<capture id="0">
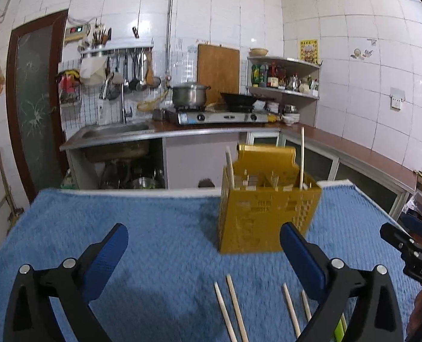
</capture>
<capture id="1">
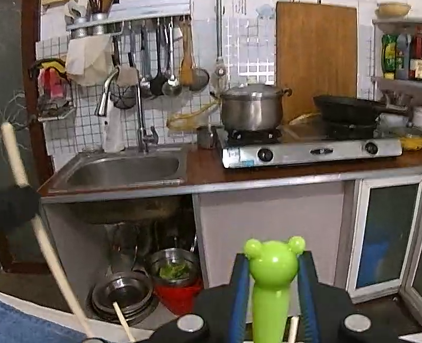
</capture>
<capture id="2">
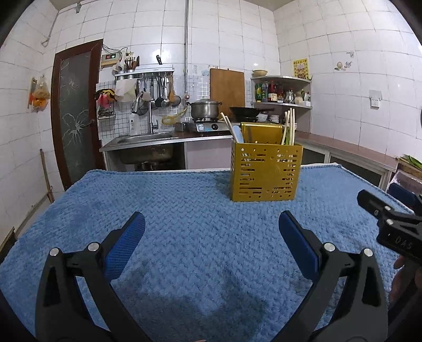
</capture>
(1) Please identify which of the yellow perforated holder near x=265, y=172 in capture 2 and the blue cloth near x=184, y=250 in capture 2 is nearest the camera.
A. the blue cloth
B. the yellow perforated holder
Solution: A
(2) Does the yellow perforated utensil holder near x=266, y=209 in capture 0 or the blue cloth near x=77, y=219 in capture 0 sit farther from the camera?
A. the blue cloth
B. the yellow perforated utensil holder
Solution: A
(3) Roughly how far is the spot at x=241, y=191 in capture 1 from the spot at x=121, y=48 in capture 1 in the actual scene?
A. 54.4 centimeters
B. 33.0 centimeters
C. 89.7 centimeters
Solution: C
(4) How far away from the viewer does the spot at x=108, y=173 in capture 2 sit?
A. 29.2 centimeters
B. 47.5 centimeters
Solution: B
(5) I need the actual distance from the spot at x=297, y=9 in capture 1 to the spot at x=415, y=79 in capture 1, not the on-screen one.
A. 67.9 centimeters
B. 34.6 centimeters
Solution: A
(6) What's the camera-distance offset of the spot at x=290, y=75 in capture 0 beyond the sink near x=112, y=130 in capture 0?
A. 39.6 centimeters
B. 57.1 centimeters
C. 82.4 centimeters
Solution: B
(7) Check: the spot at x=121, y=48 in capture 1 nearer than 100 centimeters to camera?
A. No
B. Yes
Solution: A
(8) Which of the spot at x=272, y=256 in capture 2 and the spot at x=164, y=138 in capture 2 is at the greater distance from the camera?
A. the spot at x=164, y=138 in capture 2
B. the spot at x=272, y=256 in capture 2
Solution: A
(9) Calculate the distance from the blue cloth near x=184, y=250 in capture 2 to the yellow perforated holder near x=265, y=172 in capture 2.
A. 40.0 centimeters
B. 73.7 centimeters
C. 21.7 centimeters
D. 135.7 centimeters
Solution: C
